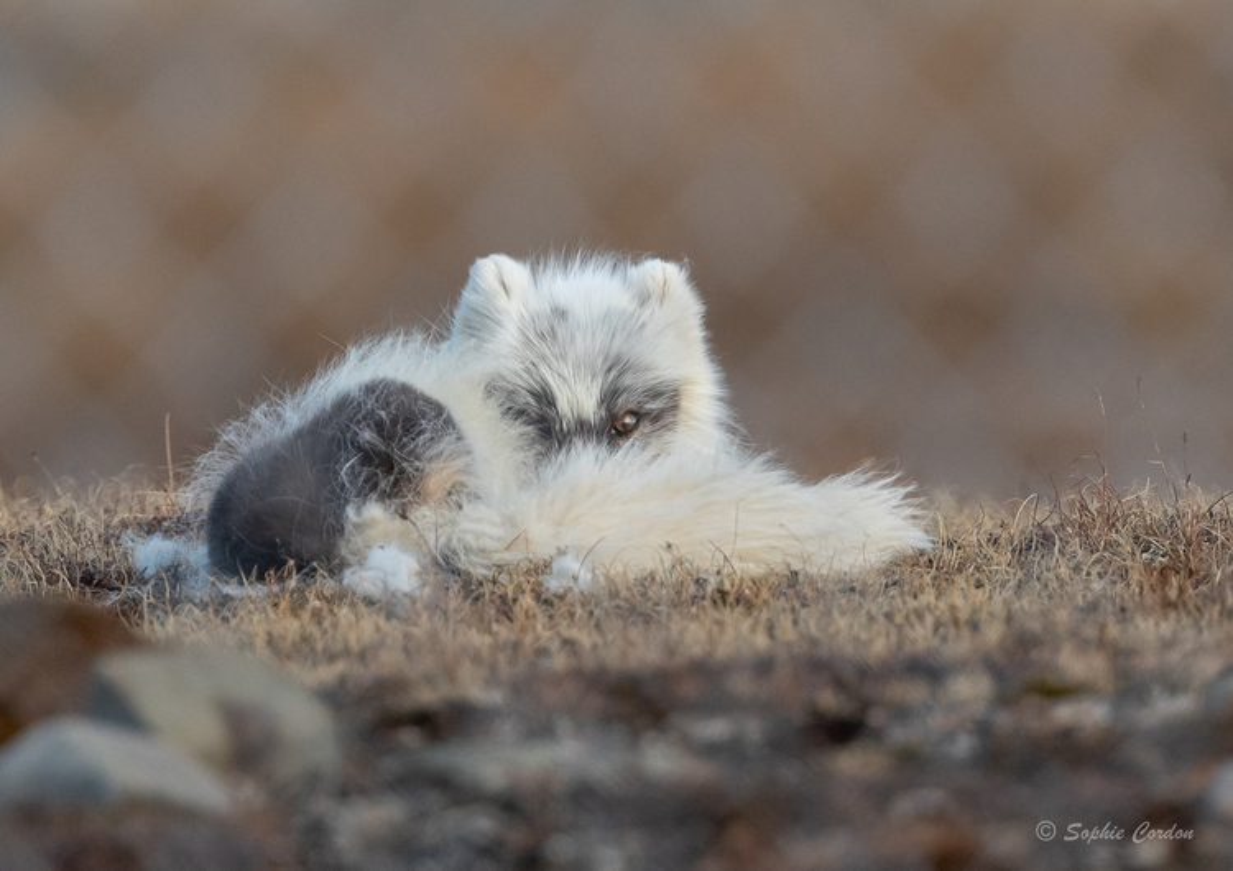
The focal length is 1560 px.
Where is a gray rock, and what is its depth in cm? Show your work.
Pixel: (219, 712)
Endpoints: (91, 672), (337, 748)
Span in the image = √((337 - 91)² + (748 - 672)²) = 257 px
Real span ≈ 14.0 cm
Depth = focal length · real span / span in the image = 1560 · 14.0 / 257 = 85.0 cm
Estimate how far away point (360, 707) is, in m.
0.884
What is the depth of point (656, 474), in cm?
124.7
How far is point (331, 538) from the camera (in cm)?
123.2
